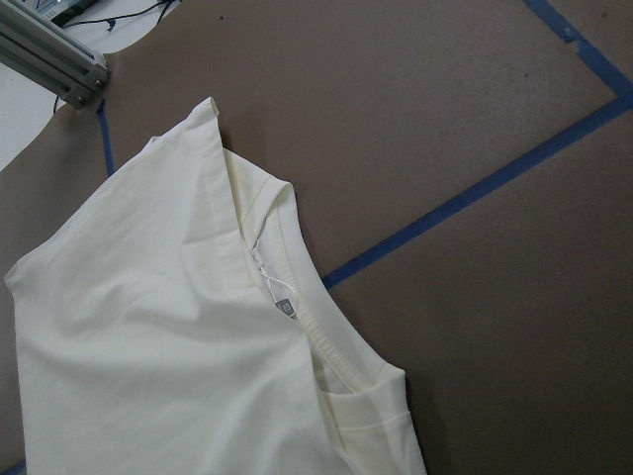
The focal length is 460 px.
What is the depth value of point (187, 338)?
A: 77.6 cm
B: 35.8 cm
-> B
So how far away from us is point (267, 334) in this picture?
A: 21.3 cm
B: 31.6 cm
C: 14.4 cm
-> B
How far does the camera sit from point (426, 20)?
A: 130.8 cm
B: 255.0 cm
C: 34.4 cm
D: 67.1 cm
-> C
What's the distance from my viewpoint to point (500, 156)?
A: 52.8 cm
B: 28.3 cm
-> B
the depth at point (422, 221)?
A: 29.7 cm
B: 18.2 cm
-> A
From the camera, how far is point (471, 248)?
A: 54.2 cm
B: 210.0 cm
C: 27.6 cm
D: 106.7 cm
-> C
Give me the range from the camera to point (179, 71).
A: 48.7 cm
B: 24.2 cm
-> A
